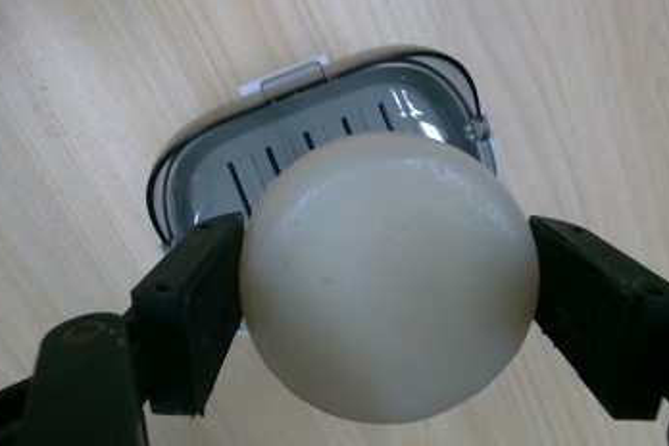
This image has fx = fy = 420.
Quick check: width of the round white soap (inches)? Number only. 2.3
